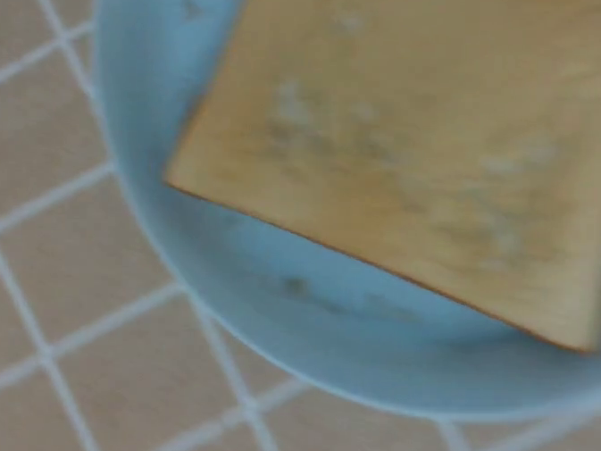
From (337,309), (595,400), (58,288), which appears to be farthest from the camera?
(58,288)

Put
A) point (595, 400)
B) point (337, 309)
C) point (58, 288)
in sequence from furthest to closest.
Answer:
point (58, 288) → point (337, 309) → point (595, 400)

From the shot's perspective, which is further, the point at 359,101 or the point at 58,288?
the point at 58,288

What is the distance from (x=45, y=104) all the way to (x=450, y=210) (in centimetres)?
13.0

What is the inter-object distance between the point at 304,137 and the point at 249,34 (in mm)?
33

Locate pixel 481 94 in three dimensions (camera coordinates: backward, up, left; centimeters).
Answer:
(-20.2, 3.4, -4.6)

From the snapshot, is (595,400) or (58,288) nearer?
(595,400)

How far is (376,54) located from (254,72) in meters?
0.03

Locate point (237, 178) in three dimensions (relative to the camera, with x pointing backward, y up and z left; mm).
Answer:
(-216, 13, 16)

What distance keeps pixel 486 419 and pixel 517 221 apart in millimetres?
50

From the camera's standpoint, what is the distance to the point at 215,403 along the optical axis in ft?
0.77

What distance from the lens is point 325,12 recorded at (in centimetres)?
21.5

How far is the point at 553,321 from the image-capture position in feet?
0.63

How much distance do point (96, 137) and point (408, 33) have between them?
10.0 centimetres

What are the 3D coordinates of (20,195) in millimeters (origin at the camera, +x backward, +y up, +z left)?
(-254, 9, 84)

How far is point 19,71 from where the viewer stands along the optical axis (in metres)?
0.26

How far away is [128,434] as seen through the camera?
24.0cm

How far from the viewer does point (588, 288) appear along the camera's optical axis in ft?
0.62

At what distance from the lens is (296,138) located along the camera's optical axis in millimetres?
213

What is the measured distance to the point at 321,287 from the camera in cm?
22.2

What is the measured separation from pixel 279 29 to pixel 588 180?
9.1 cm

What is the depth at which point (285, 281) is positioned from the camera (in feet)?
0.72

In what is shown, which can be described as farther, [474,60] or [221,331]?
[221,331]
